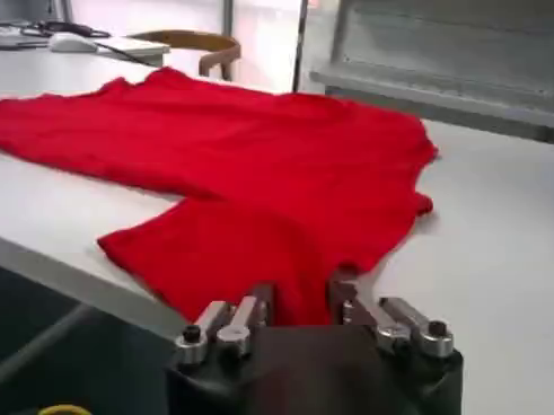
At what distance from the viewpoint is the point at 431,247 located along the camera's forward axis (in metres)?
0.28

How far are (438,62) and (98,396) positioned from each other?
1695mm

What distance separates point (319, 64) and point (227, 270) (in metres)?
1.37

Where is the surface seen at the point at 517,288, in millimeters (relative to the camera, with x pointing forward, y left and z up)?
(248, -166, -56)

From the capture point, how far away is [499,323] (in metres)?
0.22

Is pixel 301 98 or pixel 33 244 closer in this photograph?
pixel 33 244

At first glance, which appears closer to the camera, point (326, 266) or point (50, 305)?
point (326, 266)

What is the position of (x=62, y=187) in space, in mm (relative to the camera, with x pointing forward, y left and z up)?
(328, 184, 17)

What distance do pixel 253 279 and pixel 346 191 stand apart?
0.16m

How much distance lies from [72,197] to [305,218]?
0.629ft

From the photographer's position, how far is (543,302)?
9.32 inches

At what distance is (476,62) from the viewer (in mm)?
1474

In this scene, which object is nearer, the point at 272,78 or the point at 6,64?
the point at 6,64

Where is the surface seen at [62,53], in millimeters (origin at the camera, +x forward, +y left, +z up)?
(890, 498, 358)

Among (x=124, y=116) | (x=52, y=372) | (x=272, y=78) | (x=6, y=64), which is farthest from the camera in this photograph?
(x=272, y=78)

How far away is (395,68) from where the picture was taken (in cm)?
154.3

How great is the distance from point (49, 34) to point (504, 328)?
1348 millimetres

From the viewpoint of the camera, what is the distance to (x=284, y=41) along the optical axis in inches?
78.77

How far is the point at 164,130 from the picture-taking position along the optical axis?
1.509 ft

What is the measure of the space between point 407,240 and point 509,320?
0.304 ft

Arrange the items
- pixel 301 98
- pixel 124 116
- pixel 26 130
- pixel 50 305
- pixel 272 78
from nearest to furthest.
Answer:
pixel 26 130, pixel 124 116, pixel 301 98, pixel 50 305, pixel 272 78

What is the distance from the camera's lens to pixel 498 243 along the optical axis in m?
0.30

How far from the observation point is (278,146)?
1.448ft
